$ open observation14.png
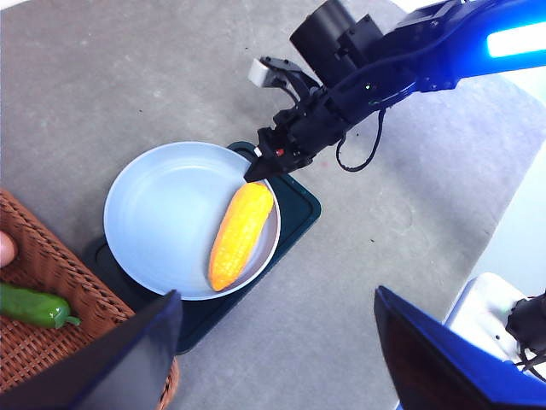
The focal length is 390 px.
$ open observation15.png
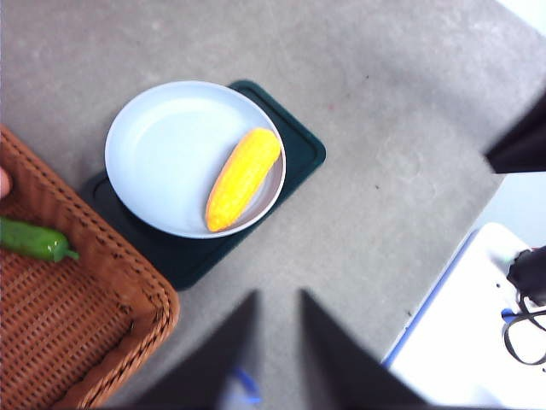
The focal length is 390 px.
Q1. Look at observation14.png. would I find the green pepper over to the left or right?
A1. left

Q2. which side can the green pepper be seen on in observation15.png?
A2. left

